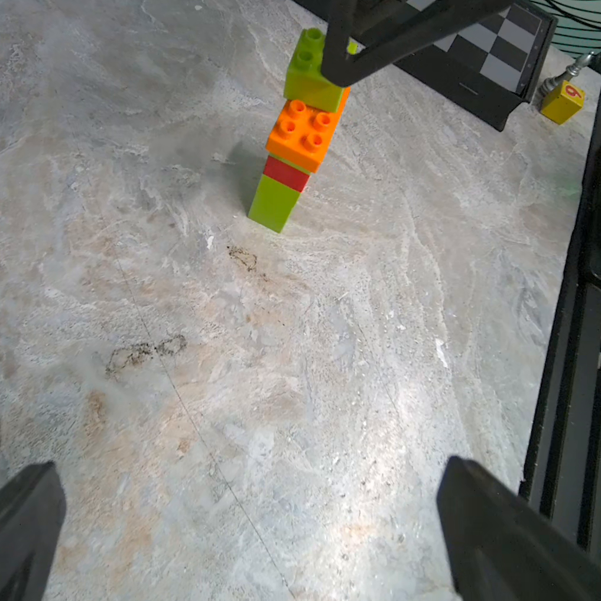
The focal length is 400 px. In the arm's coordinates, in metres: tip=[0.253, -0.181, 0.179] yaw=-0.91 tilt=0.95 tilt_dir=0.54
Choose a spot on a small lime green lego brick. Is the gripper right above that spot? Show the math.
Small lime green lego brick: at (273, 203)
Going straight down, the gripper lands at: (203, 473)
Offset right in the picture ≈ 0.044 m
Offset up in the picture ≈ 0.171 m
Picture right, in the arm's axes = (cos(yaw), sin(yaw)) = (cos(-0.91), sin(-0.91)) = (0.614, -0.790)
Picture up, in the arm's axes = (-sin(yaw), cos(yaw)) = (0.790, 0.614)
Move = offset right · picture right + offset up · picture up = 0.044 · (0.614, -0.790) + 0.171 · (0.790, 0.614) = (0.162, 0.070) m
Goal = tip + move = (0.253, -0.181) + (0.162, 0.070) = (0.415, -0.111) m
Length of the move = √(0.162² + 0.070²) = 0.176 m
Lined up (within 0.02 m)? 0.176 ≥ 0.02, so no
